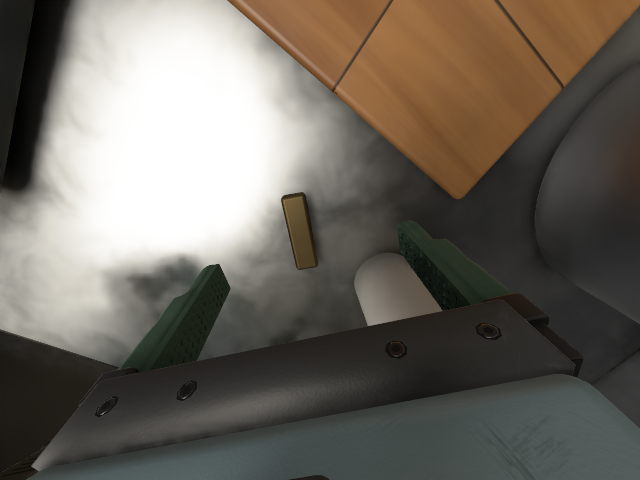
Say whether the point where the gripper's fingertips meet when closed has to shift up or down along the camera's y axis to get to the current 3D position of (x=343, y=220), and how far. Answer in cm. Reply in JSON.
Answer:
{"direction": "up", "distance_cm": 3.1}

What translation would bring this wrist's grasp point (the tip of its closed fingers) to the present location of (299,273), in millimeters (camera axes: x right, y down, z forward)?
(-17, 27, 120)

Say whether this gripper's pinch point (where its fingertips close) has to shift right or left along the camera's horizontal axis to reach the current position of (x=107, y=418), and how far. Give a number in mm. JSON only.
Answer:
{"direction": "left", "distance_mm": 43}

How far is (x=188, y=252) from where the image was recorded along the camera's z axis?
25.4cm

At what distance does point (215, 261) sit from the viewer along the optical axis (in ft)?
0.853

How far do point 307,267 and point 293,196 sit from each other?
0.248 ft

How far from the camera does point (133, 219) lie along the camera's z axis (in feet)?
0.780

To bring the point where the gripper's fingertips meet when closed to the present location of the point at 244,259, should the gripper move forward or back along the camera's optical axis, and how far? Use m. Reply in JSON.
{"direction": "forward", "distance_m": 0.109}

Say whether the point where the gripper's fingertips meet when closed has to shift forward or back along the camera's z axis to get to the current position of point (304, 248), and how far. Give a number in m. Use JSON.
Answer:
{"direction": "forward", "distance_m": 0.095}

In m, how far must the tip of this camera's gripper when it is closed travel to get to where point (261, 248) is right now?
0.119

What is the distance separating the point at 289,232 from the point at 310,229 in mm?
21

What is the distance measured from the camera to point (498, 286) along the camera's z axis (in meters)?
0.082

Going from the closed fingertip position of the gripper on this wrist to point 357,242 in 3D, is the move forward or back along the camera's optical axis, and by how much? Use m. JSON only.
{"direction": "forward", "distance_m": 0.110}

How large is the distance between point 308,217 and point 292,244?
0.032 m

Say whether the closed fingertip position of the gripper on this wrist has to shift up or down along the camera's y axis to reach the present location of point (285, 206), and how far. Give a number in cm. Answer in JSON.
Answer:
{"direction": "up", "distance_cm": 4.2}

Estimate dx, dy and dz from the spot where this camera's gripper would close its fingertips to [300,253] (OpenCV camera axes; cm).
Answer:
(-1.4, 0.3, 9.6)

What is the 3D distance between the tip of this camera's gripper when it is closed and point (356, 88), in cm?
14.6

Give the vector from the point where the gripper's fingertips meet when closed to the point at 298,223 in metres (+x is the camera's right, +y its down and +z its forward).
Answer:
(-0.015, -0.027, 0.084)

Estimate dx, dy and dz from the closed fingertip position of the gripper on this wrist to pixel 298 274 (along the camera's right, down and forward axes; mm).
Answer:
(-18, 28, 120)

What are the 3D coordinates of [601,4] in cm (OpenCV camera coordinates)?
(21.6, -18.1, 18.7)
